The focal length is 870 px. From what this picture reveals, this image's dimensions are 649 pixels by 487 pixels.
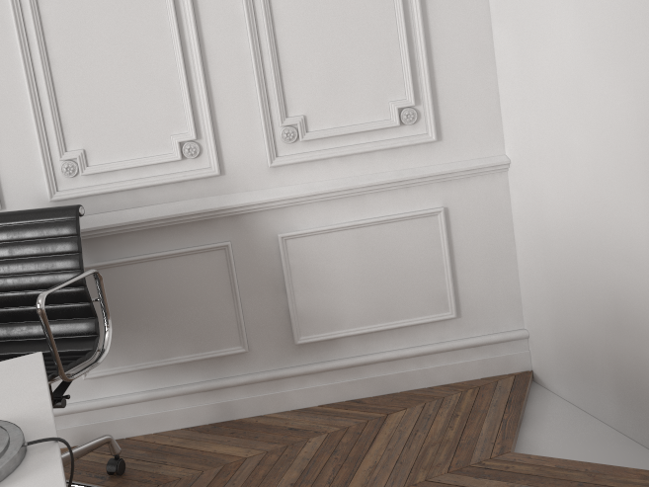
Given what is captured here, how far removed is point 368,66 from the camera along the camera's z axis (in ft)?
9.67

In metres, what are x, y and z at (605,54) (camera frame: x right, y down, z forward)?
(0.79, -0.53, 2.46)

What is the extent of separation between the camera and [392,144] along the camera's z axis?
301cm

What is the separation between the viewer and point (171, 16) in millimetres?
2831

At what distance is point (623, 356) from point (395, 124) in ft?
3.38

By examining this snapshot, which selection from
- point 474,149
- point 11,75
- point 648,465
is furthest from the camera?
point 474,149

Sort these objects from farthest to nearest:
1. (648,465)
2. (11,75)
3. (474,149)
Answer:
1. (474,149)
2. (11,75)
3. (648,465)

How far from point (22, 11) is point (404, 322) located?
170 centimetres

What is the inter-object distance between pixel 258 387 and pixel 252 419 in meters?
0.11

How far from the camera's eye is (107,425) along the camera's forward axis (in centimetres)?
315

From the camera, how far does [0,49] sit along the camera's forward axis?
9.23ft

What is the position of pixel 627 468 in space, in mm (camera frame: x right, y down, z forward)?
(853, 630, 2562)

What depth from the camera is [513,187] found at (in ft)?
10.1

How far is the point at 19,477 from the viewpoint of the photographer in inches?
54.2

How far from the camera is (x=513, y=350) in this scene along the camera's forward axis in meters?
3.24

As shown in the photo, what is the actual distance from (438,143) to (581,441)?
106cm

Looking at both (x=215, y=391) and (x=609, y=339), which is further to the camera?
(x=215, y=391)

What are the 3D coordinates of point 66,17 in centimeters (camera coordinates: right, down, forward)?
(-85, -75, 281)

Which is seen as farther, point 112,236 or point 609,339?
point 112,236

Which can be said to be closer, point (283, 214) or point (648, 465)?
point (648, 465)

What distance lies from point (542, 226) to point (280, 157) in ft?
3.00

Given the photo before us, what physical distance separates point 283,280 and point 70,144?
2.87 ft

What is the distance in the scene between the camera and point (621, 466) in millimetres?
2575
